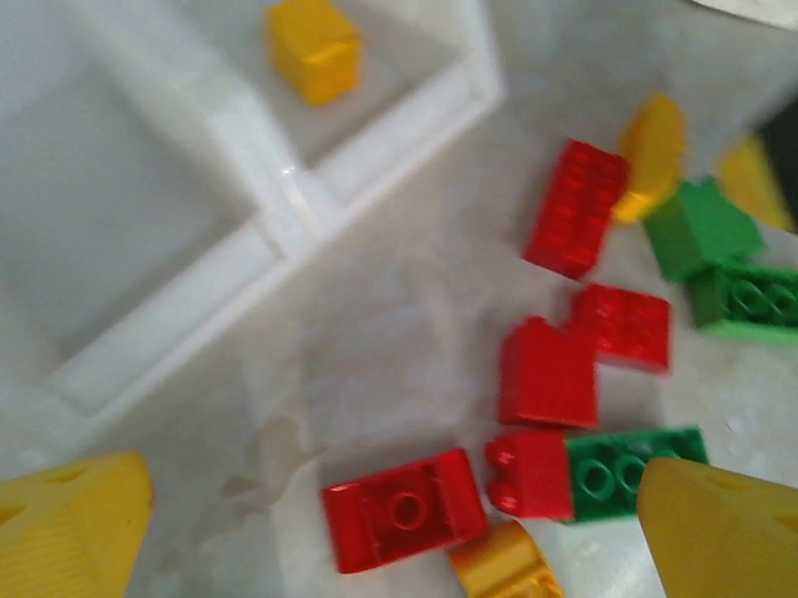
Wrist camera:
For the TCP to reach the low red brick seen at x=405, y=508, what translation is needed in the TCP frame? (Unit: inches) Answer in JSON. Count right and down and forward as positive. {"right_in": 0.2, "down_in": 3.2, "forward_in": 2.5}
